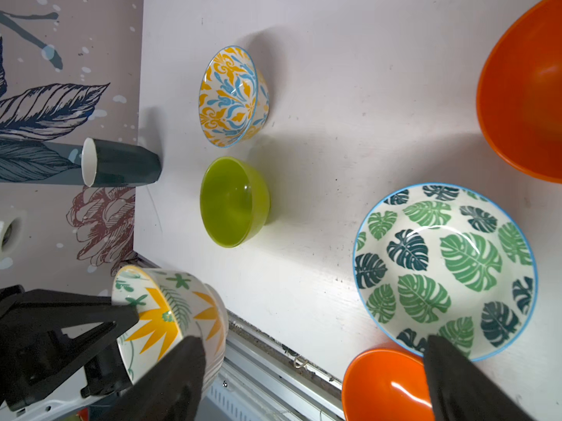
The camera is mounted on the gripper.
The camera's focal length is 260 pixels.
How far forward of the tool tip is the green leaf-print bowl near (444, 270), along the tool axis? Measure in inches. 4.5
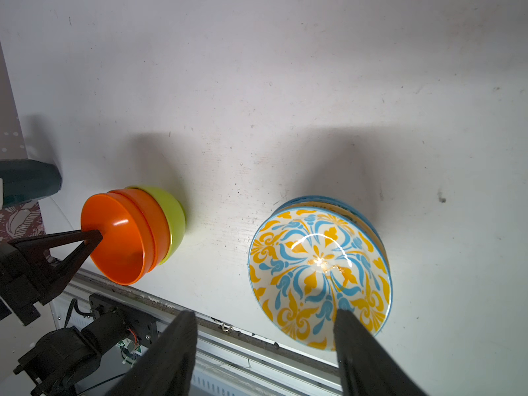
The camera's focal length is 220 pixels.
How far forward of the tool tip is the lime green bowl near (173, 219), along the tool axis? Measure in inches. 7.5
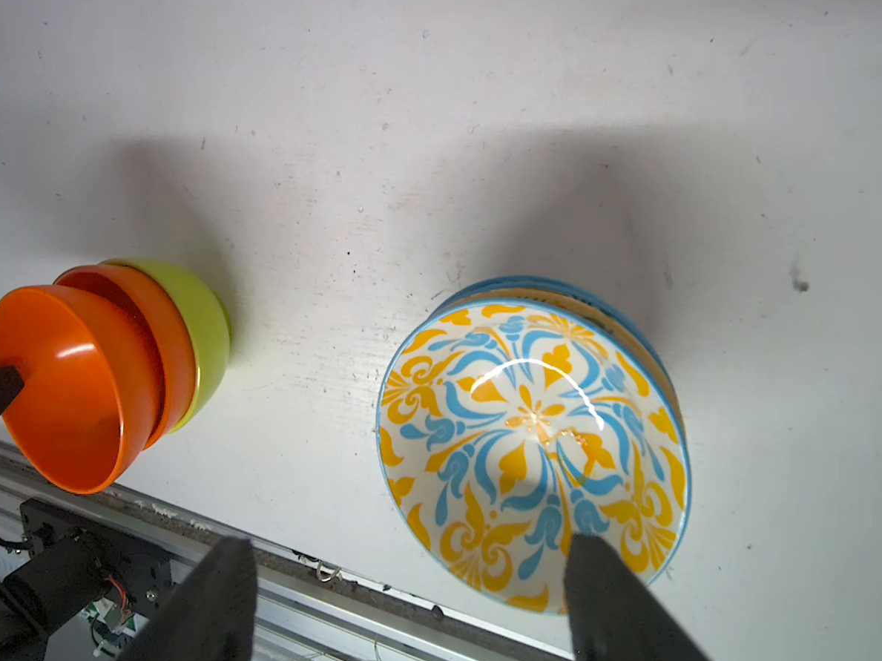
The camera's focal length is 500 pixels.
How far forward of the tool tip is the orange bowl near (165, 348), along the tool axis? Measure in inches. 6.8
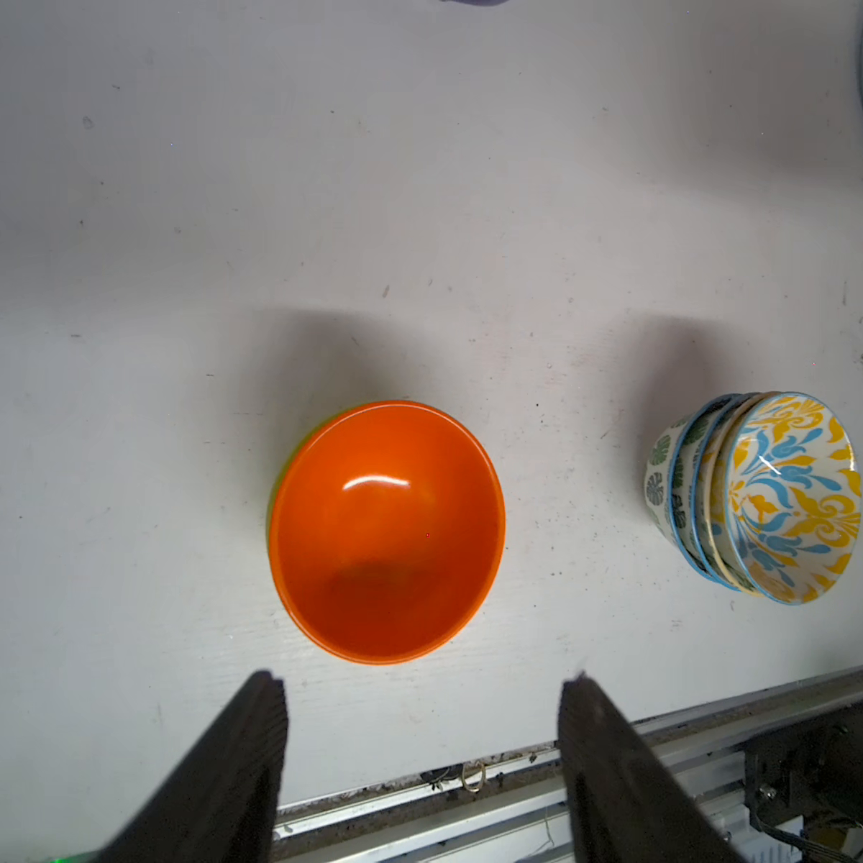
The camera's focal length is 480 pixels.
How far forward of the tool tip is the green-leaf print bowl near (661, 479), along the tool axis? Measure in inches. 8.2
